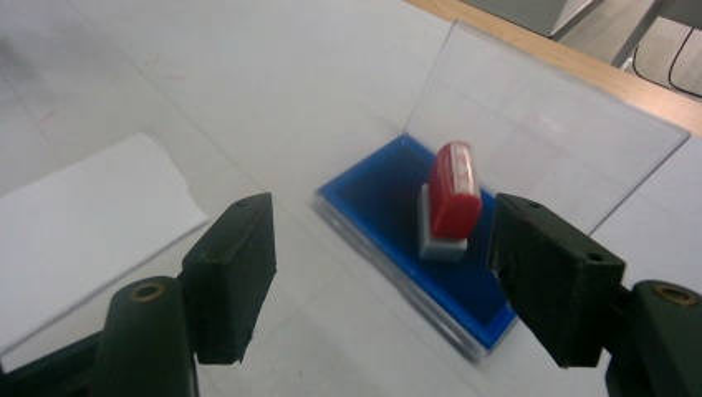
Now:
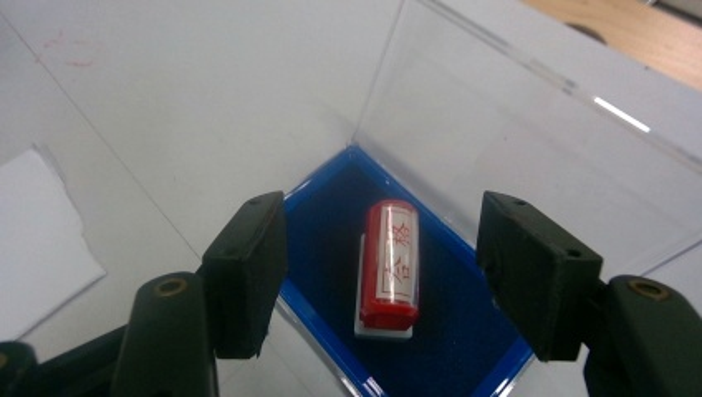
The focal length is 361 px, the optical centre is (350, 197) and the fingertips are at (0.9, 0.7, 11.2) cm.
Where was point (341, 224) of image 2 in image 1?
[399, 186]
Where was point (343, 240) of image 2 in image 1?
[401, 197]
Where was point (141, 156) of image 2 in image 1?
[231, 140]
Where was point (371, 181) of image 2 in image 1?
[420, 160]
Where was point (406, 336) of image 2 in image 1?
[463, 247]
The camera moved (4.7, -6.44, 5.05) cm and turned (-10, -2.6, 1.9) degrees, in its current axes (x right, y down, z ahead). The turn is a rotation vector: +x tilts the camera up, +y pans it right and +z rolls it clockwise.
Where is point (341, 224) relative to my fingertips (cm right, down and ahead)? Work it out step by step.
In image 1: (399, 186)
Lens distortion: small
Without the rotation = (399, 186) rotated by (10, 2.6, -1.9) degrees = (416, 120)
Disparity in y = 120 - 224 = -104 px
Pixels from centre = 120 - 197 = -77 px
Depth = (focal length * move down - pixels from centre * move ahead) / disparity = (361 * (-6.44) - (-77) * 5.05) / (-104) = (-2324.84 - (-388.85)) / (-104) = -1935.99 / (-104) = 18.6 cm
Right of the camera = (x - centre x) * depth / focal length = (341 - 350) * 18.6 / 361 = -0.5 cm
Down from the camera = (y - centre y) * depth / focal length = (224 - 197) * 18.6 / 361 = 1.4 cm
Offset = (right, down, depth) - fingertips = (-0.5, 1.4, 18.6) - (0.9, 0.7, 11.2) = (-1.4, 0.7, 7.4) cm
Between the fingers? no
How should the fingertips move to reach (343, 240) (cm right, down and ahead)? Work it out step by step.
In image 1: (401, 197)
Lens distortion: small
Without the rotation = (401, 197) rotated by (10, 2.6, -1.9) degrees = (418, 131)
Disparity in y = 131 - 240 = -109 px
Pixels from centre = 131 - 197 = -66 px
Depth = (focal length * move down - pixels from centre * move ahead) / disparity = (361 * (-6.44) - (-66) * 5.05) / (-109) = (-2324.84 - (-333.3)) / (-109) = -1991.54 / (-109) = 18.3 cm
Right of the camera = (x - centre x) * depth / focal length = (343 - 350) * 18.3 / 361 = -0.4 cm
Down from the camera = (y - centre y) * depth / focal length = (240 - 197) * 18.3 / 361 = 2.2 cm
Offset = (right, down, depth) - fingertips = (-0.4, 2.2, 18.3) - (0.9, 0.7, 11.2) = (-1.3, 1.5, 7.1) cm
Between the fingers? no
